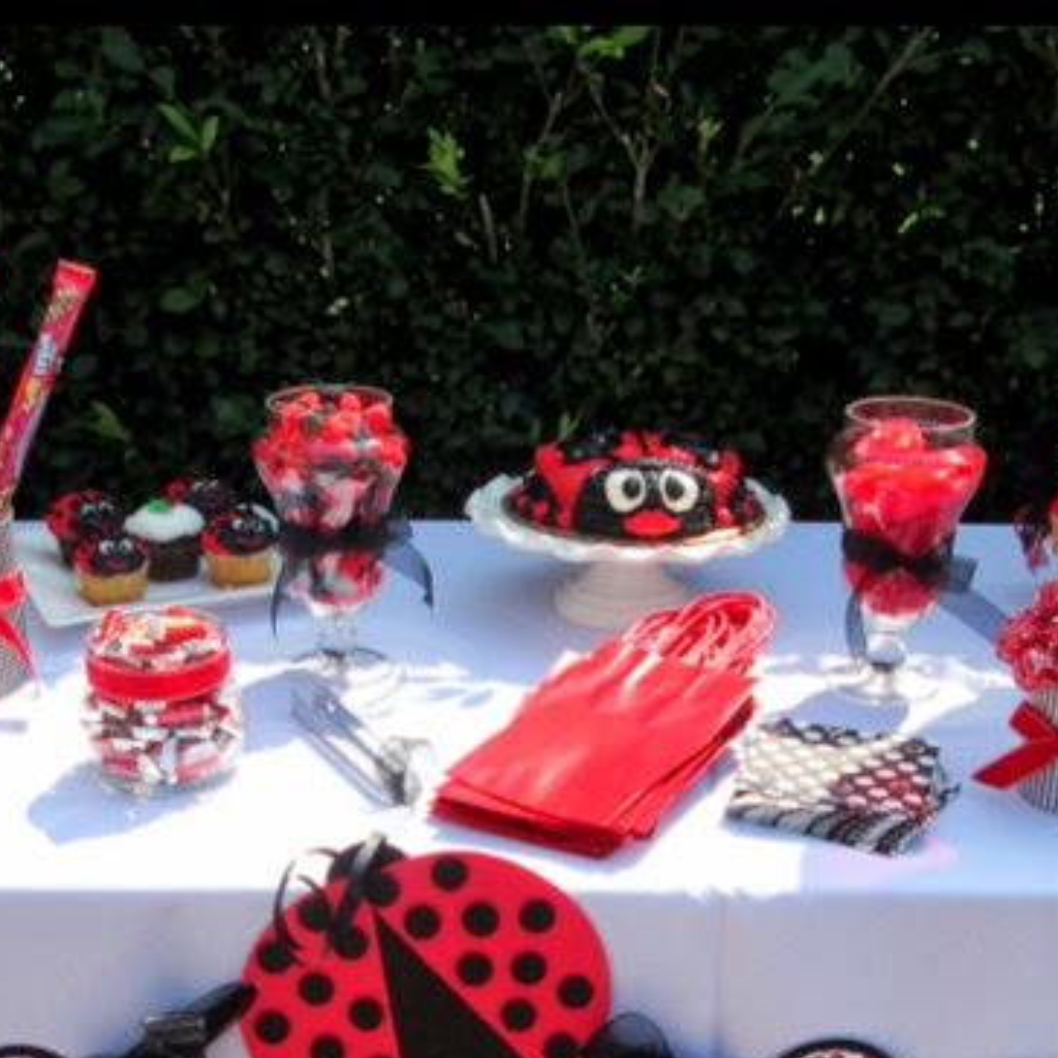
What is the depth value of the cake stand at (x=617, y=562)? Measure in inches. Close to 75.6 in.
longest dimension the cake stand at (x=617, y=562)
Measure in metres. Around 0.278 m, longest side.
